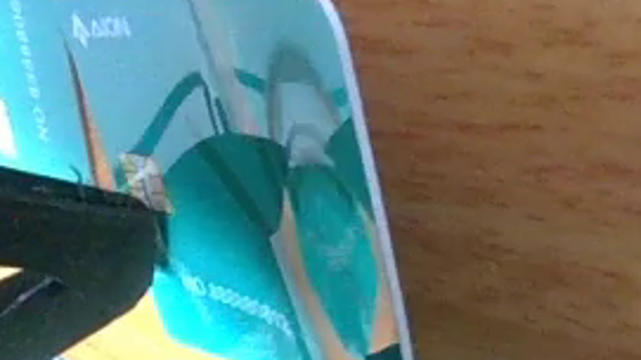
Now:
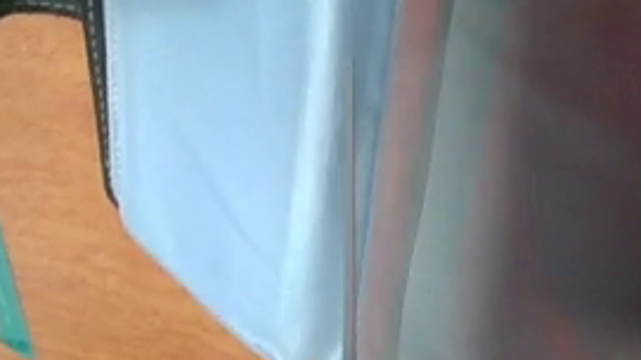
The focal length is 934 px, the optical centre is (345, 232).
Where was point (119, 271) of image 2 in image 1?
out of view
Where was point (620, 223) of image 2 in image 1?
out of view
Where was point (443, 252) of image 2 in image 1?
out of view
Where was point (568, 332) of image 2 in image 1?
out of view
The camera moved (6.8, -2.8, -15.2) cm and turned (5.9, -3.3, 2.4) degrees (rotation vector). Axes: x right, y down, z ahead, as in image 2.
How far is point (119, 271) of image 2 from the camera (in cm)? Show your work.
In image 1: out of view, so can't triangulate
Estimated depth ≈ 23.4 cm
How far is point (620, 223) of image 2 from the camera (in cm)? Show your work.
In image 1: out of view, so can't triangulate
Estimated depth ≈ 11.1 cm
